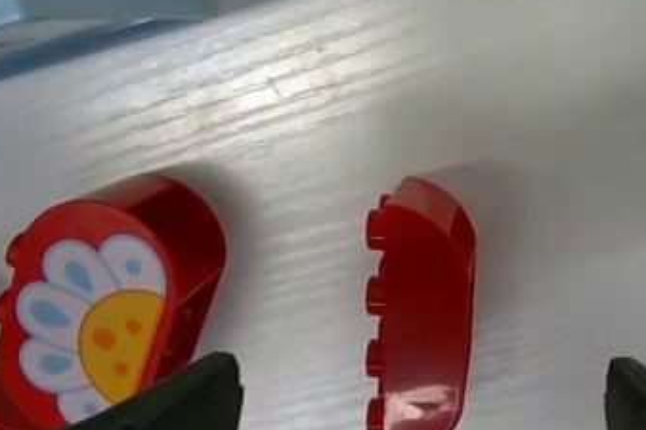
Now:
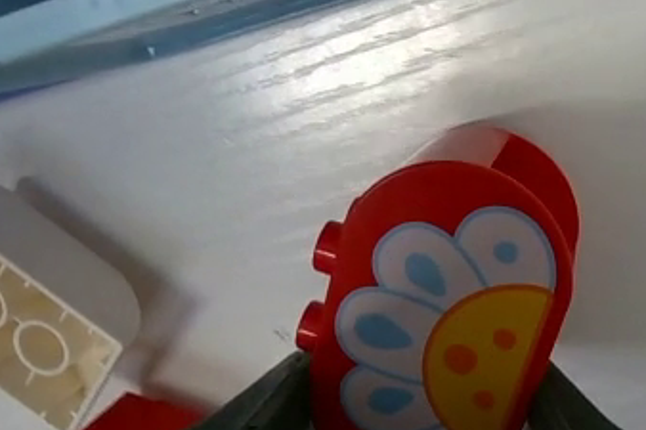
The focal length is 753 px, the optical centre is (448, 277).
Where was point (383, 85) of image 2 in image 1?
[150, 109]
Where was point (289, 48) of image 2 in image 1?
[77, 80]
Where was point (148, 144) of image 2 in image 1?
out of view
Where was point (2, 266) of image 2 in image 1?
out of view
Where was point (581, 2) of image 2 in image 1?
[292, 47]
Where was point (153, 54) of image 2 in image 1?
out of view
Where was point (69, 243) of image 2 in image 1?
out of view
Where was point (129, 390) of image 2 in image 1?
out of view
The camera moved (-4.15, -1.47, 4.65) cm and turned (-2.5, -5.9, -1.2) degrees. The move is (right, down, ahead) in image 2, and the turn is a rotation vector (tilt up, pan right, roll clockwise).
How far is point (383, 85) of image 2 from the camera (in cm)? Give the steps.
In image 1: (150, 109)
Lens distortion: small
With the camera's turn undone = (150, 109) rotated by (2.5, 5.9, 1.2) degrees = (238, 75)
Parallax in x = 238 − 383 = -145 px
Pixels from centre = 238 − 448 = -210 px
Depth = (focal length × move right − pixels from centre × move ahead) / parallax = (753 × (-4.15) − (-210) × 4.65) / (-145) = (-3124.95 − (-976.5)) / (-145) = -2148.45 / (-145) = 14.8 cm
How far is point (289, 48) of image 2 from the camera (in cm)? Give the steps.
In image 1: (77, 80)
Lens distortion: small
With the camera's turn undone = (77, 80) rotated by (2.5, 5.9, 1.2) degrees = (169, 47)
Parallax in x = 169 − 289 = -120 px
Pixels from centre = 169 − 448 = -279 px
Depth = (focal length × move right − pixels from centre × move ahead) / parallax = (753 × (-4.15) − (-279) × 4.65) / (-120) = (-3124.95 − (-1297.35)) / (-120) = -1827.6 / (-120) = 15.2 cm
